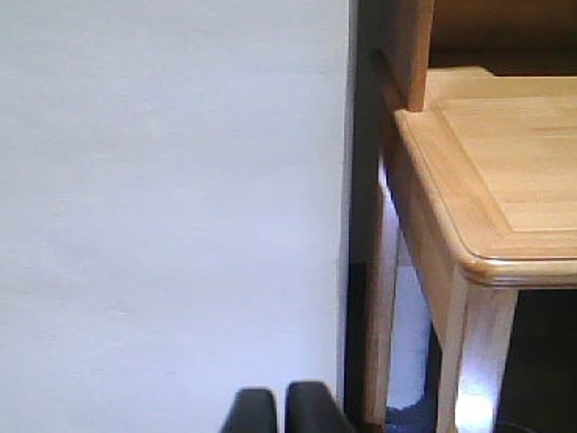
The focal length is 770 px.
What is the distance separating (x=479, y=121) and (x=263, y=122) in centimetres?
21.6

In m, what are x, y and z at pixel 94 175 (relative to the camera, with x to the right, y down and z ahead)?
(-0.206, -0.043, 0.820)

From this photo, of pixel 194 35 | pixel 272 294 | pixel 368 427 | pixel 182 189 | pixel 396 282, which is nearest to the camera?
pixel 194 35

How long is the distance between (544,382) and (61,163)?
1.127 m

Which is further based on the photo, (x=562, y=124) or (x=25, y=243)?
(x=25, y=243)

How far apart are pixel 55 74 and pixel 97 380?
1.284 ft

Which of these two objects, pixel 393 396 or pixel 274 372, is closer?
pixel 274 372

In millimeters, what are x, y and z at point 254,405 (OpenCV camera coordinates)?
(-5, 27, 109)

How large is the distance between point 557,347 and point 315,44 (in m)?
1.131

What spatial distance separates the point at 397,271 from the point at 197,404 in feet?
1.218

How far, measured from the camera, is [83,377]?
3.113ft

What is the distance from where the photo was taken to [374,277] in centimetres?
114.3

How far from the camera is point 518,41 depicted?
994 mm

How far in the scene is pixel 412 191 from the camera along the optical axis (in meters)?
0.730

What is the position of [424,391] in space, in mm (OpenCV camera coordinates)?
(238, 307, 1346)

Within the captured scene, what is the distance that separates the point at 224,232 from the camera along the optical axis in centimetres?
85.9

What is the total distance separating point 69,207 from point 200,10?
0.850 ft

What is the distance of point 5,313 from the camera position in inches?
35.39

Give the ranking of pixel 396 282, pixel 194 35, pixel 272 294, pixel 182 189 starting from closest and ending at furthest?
pixel 194 35, pixel 182 189, pixel 272 294, pixel 396 282

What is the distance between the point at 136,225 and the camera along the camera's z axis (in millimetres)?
852

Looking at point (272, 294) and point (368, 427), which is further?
point (368, 427)

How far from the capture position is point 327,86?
2.568 ft

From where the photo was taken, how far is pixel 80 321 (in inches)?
35.79
